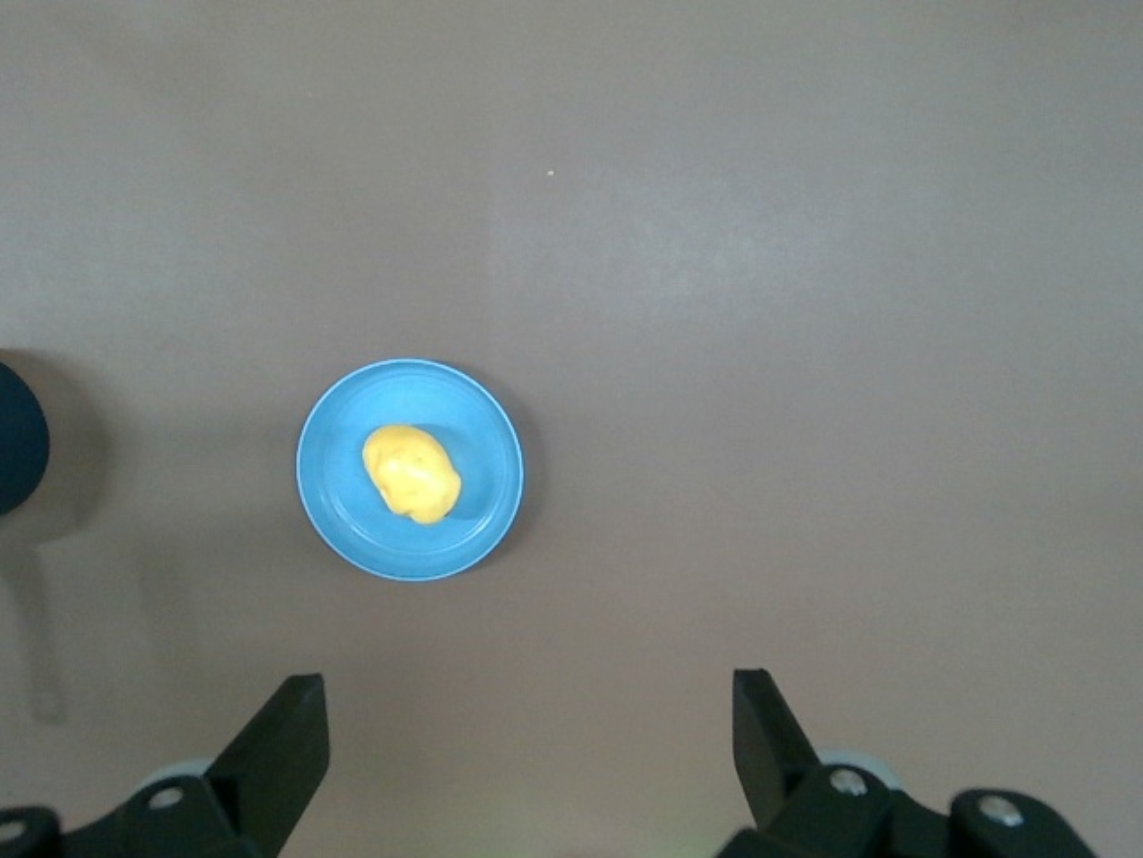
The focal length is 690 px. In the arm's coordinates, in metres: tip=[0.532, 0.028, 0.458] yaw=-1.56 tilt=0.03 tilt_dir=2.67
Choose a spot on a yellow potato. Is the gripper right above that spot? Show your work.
Yellow potato: at (411, 469)
Going straight down, the gripper lands at: (566, 424)
Offset right in the picture ≈ -0.127 m
Offset up in the picture ≈ -0.029 m
Picture right, in the arm's axes = (cos(yaw), sin(yaw)) = (cos(-1.56), sin(-1.56)) = (0.011, -1.000)
Picture up, in the arm's axes = (-sin(yaw), cos(yaw)) = (1.000, 0.011)
Move = offset right × picture right + offset up × picture up = -0.127 × (0.011, -1.000) + (-0.029) × (1.000, 0.011) = (-0.030, 0.127) m
Goal = tip + move = (0.532, 0.028) + (-0.030, 0.127) = (0.502, 0.155) m
Distance to move = √((-0.030)² + 0.127²) = 0.130 m
Lined up (within 0.02 m)? 0.130 ≥ 0.02, so no
